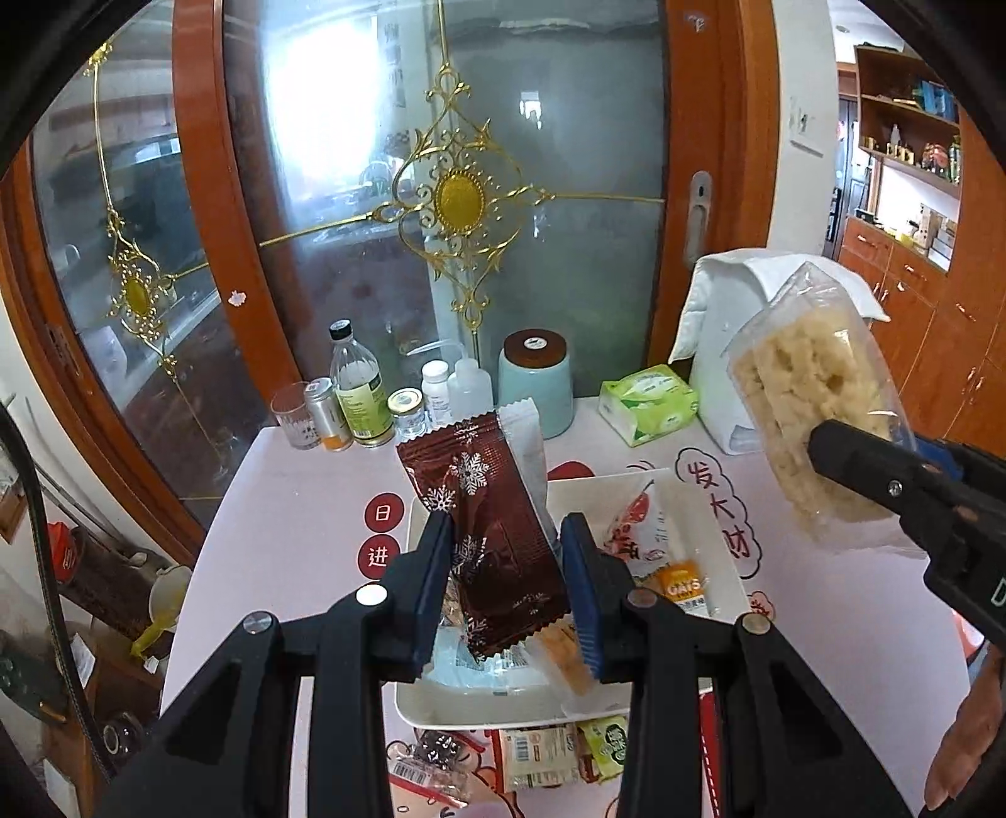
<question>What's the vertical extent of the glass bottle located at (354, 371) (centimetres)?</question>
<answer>Around 17.2 cm</answer>
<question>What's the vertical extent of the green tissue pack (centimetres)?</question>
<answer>Around 7.5 cm</answer>
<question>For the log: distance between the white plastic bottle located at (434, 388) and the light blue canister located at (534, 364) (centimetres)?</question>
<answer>Around 15.2 cm</answer>
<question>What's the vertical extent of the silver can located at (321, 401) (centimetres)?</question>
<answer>Around 11.2 cm</answer>
